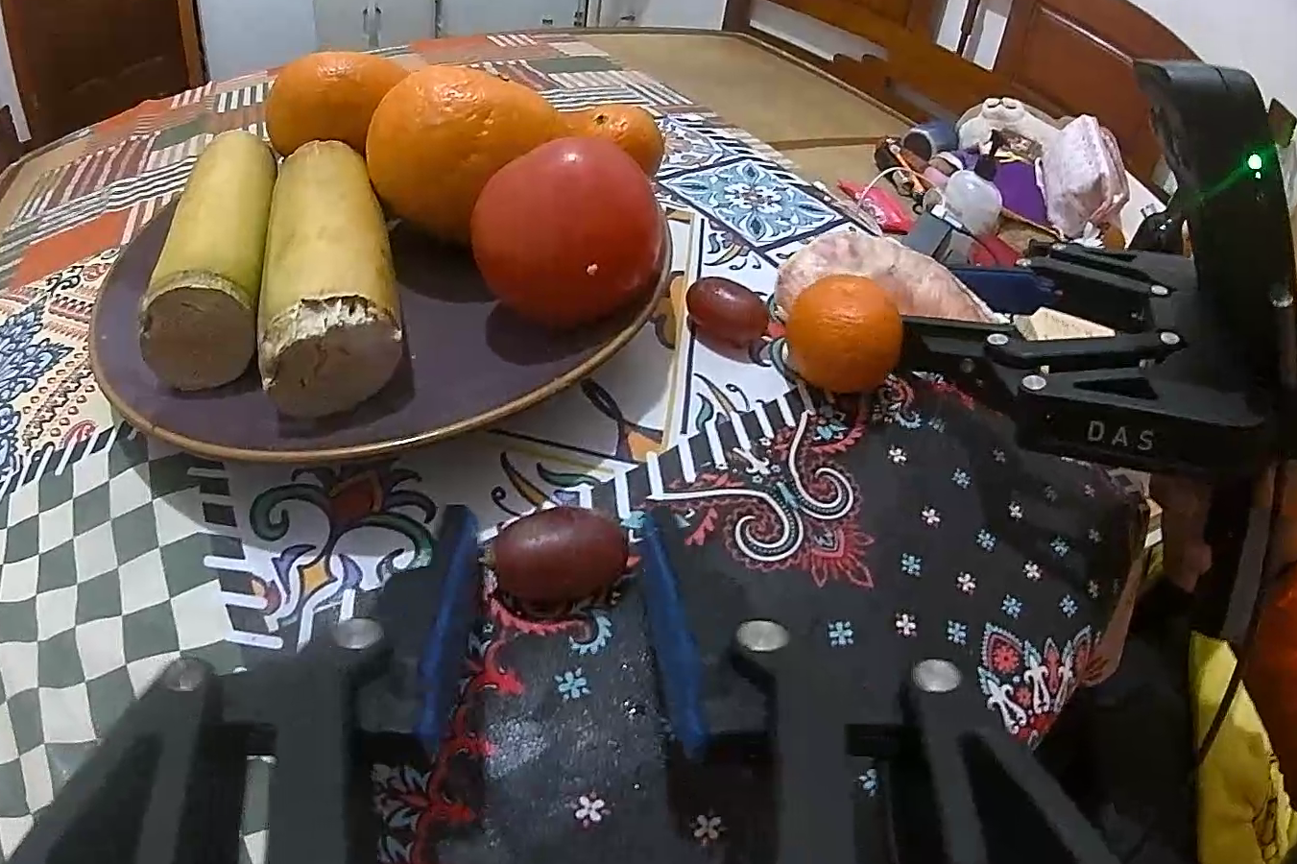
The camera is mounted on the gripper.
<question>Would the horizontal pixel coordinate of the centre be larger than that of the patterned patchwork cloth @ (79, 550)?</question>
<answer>yes</answer>
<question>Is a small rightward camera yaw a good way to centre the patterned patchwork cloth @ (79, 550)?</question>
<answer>no</answer>
